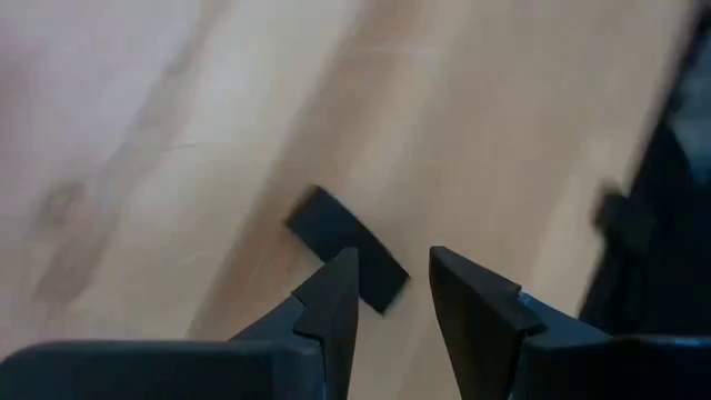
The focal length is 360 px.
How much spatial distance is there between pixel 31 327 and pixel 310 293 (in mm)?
104

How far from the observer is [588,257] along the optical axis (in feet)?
0.661

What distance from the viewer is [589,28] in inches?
7.61

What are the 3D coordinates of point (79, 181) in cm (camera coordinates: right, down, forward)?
(-9.0, -0.7, 11.5)

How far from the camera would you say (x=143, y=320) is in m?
0.124

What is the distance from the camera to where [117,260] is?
0.120 m

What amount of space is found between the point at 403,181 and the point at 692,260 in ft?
0.720

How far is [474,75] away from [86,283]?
176mm

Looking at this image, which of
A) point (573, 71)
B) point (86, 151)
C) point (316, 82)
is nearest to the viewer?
point (86, 151)

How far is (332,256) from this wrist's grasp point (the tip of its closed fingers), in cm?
3.3

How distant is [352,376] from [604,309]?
15.5 cm

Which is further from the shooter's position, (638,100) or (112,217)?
(638,100)

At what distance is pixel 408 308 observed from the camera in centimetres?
16.2

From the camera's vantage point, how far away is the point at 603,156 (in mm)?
202

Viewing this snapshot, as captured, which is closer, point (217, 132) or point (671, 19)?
point (217, 132)

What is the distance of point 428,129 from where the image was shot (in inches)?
6.32

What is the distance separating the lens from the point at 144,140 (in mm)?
121

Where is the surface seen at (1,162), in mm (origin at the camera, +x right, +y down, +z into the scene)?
(-108, -12, 108)

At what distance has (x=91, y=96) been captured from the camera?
11.5 centimetres

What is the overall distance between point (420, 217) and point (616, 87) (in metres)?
0.146

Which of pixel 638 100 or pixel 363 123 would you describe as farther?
pixel 638 100

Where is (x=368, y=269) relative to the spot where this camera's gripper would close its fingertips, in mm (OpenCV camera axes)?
(-6, 7, 32)

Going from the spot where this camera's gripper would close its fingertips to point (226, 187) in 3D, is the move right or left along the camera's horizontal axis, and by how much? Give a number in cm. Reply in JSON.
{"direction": "left", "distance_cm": 5.9}

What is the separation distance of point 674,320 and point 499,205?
0.540ft

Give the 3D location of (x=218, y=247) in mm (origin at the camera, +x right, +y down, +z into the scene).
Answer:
(-51, 16, 132)

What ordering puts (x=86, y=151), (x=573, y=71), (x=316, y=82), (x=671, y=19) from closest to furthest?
(x=86, y=151), (x=316, y=82), (x=573, y=71), (x=671, y=19)

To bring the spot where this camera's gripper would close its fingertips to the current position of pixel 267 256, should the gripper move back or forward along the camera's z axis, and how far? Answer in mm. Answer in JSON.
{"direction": "forward", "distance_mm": 29}
